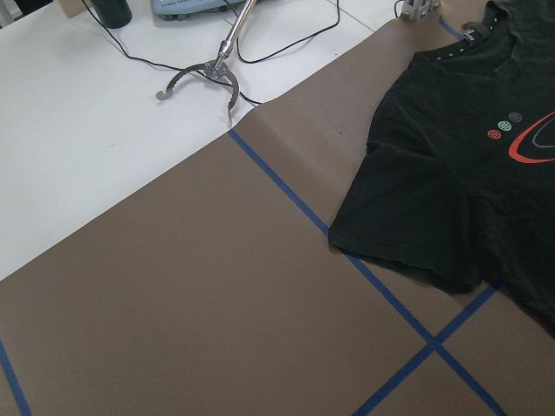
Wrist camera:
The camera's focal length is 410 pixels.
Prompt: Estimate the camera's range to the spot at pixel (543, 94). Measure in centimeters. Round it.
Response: Its depth is about 59 centimeters.

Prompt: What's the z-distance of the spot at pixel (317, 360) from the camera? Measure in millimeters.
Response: Approximately 451 millimeters.

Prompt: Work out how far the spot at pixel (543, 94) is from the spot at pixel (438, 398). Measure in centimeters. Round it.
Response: It comes to 46 centimeters.

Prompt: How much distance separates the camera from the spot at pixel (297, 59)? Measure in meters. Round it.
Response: 0.82 meters from the camera.

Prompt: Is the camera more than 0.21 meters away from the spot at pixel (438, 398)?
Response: Yes.

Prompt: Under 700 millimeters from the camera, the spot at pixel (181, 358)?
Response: Yes.

